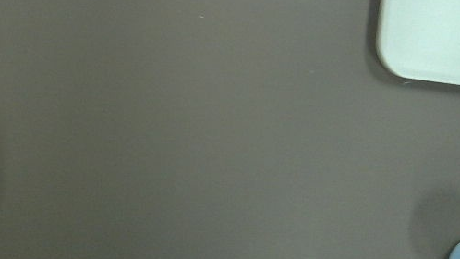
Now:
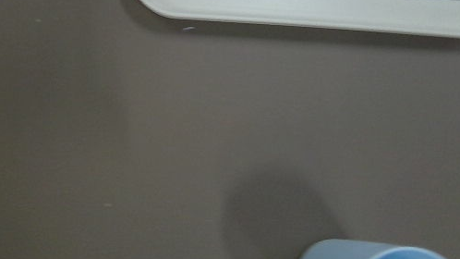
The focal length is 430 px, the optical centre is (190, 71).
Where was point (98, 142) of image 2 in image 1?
[342, 160]
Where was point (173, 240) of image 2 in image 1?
[380, 229]
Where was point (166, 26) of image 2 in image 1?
[392, 81]
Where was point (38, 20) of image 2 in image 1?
[310, 69]
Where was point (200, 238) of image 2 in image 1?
[397, 229]
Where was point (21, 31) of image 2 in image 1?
[300, 77]
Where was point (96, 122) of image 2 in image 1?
[342, 146]
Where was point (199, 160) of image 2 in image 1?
[402, 178]
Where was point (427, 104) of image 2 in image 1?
out of view
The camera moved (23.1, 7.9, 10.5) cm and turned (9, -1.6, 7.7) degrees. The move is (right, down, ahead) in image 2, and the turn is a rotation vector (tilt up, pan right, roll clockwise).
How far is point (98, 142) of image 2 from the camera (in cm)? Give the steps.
Same point in image 1: (342, 160)
Lens distortion: small
Without the rotation = (342, 160) rotated by (-9, 1.6, -7.7) degrees = (378, 211)
Shift in x = 378 − 98 = 280 px
Pixels from centre = 378 − 190 = 188 px
Depth = (focal length × move right − pixels from centre × move ahead) / shift = (430 × 23.1 − 188 × 10.5) / 280 = (9933 − 1974) / 280 = 7959 / 280 = 28.4 cm
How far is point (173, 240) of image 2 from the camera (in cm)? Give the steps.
Same point in image 1: (380, 229)
Lens distortion: small
Without the rotation = (380, 229) rotated by (-9, 1.6, -7.7) degrees = (435, 283)
Shift in x = 435 − 173 = 262 px
Pixels from centre = 435 − 190 = 245 px
Depth = (focal length × move right − pixels from centre × move ahead) / shift = (430 × 23.1 − 245 × 10.5) / 262 = (9933 − 2572.5) / 262 = 7360.5 / 262 = 28.1 cm
